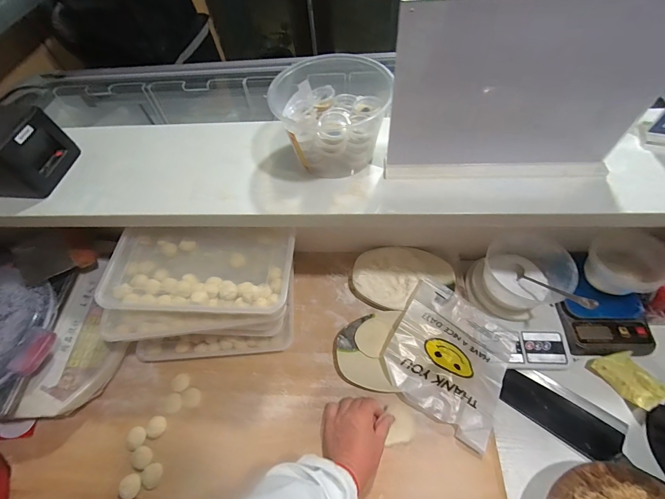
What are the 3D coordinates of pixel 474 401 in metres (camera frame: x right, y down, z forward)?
(0.230, 0.248, 0.521)

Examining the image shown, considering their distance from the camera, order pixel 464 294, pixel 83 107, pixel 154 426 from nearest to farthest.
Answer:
pixel 154 426 → pixel 464 294 → pixel 83 107

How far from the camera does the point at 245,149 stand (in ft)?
1.708

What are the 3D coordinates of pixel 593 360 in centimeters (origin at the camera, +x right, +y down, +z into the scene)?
(46.7, 19.8, 57.3)

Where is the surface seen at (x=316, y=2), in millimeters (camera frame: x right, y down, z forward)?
(-83, -1266, 1630)

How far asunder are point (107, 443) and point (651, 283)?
975mm

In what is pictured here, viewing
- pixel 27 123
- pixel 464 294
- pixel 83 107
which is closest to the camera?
pixel 27 123

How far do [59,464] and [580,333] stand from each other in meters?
0.936

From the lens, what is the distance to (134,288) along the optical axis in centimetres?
50.6

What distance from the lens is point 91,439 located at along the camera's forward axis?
551 millimetres

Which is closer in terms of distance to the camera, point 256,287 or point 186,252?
point 256,287

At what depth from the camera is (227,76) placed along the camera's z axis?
1.227 m

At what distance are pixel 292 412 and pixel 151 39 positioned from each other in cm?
141.7

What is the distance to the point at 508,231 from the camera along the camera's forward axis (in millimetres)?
547

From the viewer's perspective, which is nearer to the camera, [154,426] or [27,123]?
[27,123]

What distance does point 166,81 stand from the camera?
1203 mm

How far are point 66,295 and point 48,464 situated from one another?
0.924 ft

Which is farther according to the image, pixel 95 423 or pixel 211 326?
pixel 95 423

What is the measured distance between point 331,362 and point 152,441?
327 mm

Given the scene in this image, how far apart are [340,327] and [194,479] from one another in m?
0.338

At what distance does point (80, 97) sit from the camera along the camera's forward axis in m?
1.277

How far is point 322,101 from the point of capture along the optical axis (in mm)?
476

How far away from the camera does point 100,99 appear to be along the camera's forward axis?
1320 millimetres
